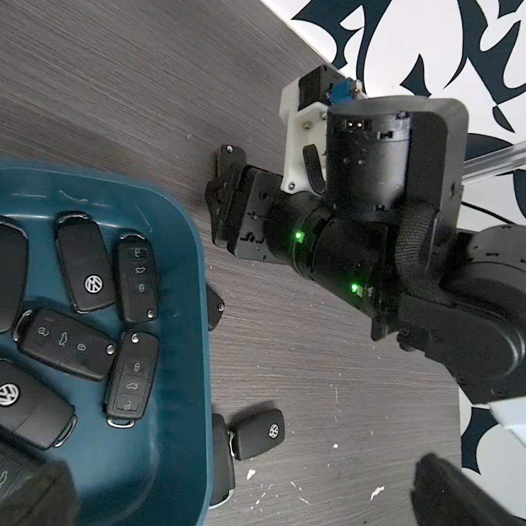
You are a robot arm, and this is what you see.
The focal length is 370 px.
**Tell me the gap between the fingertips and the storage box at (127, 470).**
0.230 meters

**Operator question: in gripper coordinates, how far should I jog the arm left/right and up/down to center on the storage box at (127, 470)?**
left by 0.087 meters / down by 0.169 meters

